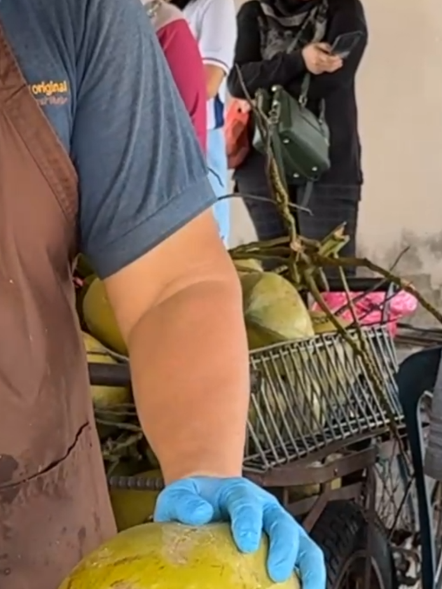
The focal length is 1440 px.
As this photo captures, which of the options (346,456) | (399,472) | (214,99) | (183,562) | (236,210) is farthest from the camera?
(236,210)

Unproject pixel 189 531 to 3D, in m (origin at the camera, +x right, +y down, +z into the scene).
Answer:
(-0.03, 0.21, 1.27)

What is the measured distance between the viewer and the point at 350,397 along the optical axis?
2663 mm

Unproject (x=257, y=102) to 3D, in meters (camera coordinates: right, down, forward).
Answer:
(0.11, -0.55, 4.15)

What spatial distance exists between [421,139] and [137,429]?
4812mm

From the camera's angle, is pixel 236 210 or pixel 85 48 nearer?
pixel 85 48

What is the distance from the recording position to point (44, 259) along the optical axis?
163cm

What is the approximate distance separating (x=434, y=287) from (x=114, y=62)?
570cm

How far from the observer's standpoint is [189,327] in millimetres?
1590

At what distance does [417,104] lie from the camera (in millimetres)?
7134

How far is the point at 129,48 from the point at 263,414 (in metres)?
0.97

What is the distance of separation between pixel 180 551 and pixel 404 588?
2613 mm

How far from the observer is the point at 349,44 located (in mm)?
5729

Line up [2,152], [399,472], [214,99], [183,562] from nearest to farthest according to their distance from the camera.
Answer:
[183,562]
[2,152]
[399,472]
[214,99]

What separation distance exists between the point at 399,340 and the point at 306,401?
0.55 metres

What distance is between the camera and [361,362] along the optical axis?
2688 mm

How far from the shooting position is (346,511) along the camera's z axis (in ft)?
9.28

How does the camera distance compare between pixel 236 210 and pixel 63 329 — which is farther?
pixel 236 210

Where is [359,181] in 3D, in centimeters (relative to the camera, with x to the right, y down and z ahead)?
(59, -48, 611)

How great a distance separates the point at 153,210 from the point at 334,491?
47.2 inches

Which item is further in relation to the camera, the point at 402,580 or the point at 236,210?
the point at 236,210

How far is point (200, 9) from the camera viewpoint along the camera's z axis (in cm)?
481

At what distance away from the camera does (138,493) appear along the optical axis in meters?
2.58
